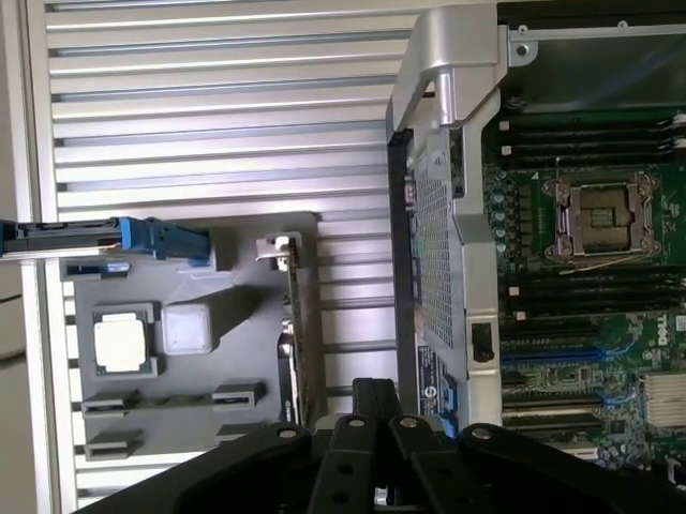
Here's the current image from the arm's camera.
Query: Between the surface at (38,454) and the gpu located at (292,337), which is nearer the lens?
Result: The gpu located at (292,337).
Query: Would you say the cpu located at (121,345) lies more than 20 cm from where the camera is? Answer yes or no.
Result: Yes.
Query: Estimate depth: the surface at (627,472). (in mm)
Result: 362 mm.
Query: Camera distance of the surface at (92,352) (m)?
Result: 0.371 m.
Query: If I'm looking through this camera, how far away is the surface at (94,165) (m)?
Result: 0.377 m.
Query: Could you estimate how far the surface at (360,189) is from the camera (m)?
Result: 0.378 m.
